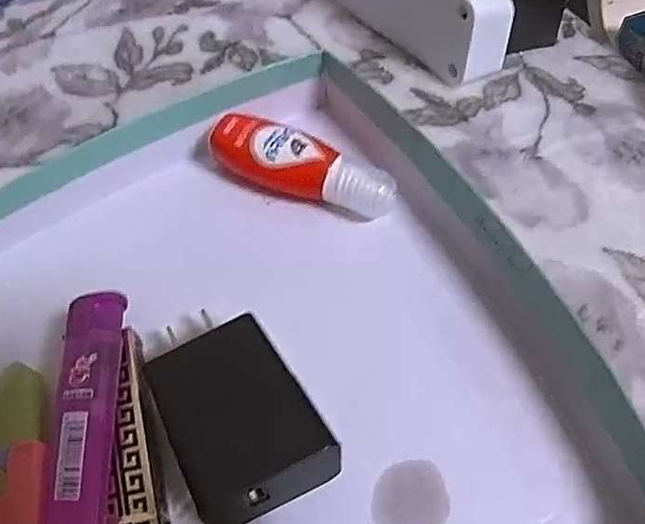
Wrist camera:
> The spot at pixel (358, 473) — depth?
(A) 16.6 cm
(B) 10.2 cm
A
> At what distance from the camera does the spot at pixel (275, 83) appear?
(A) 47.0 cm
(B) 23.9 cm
B
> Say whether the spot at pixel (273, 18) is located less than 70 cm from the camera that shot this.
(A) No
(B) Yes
B
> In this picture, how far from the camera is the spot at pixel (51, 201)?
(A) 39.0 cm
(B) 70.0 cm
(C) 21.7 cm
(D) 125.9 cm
C
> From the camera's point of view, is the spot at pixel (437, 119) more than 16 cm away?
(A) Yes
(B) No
A
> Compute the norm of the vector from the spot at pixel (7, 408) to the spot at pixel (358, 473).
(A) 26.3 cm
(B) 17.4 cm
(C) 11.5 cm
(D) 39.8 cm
C
